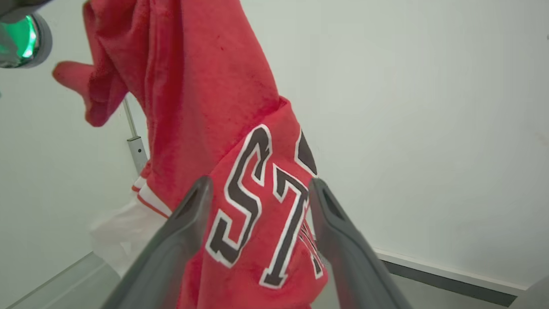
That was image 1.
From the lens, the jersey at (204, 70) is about 11.1 centimeters away.
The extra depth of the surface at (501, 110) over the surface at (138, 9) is 34.2 centimeters.
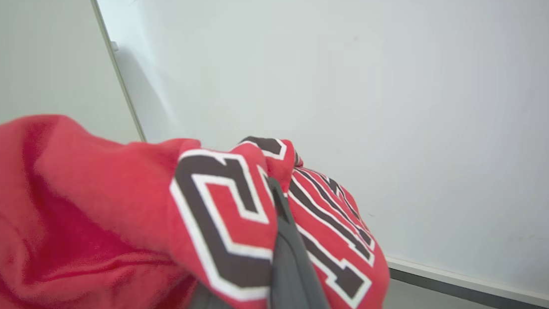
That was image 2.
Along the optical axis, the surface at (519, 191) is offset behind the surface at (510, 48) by 6.7 centimeters.
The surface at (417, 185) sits 53.8 centimeters from the camera.
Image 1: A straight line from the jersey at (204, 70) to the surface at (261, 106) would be 3.1 centimeters long.
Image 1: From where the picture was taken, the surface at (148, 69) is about 11.5 centimeters away.
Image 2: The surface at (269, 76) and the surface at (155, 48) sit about 45.0 centimeters from each other.
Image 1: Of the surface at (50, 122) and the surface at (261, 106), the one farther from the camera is the surface at (50, 122).
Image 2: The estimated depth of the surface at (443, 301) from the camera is 55.2 centimeters.
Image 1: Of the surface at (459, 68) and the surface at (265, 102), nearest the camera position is the surface at (265, 102).
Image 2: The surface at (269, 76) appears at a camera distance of 62.0 centimeters.
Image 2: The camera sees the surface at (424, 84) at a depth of 45.7 centimeters.
